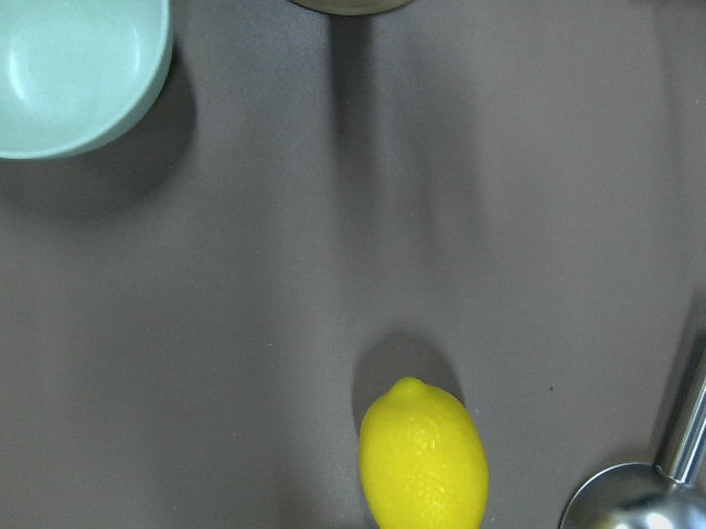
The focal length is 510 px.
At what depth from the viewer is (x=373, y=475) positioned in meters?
0.245

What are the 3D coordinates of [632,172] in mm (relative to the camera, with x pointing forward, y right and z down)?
(301, 165, -54)

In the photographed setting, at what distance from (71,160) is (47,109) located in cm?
2.9

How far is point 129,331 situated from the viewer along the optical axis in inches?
11.45

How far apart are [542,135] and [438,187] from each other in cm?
6.9

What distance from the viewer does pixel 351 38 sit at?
0.295 m

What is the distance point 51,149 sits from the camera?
232mm

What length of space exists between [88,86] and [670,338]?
36.4cm

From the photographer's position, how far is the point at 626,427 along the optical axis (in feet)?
0.988

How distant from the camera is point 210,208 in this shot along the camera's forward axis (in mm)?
292

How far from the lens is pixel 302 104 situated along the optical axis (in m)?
0.294

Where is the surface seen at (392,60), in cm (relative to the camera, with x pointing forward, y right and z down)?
(29.6, 2.2, -11.8)

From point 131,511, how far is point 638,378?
0.305 metres

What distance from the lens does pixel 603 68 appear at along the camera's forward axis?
30.1 centimetres

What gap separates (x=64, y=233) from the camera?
289 mm

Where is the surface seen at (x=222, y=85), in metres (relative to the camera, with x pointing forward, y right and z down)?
(0.292, -0.076, -0.102)

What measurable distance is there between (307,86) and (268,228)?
0.085 m
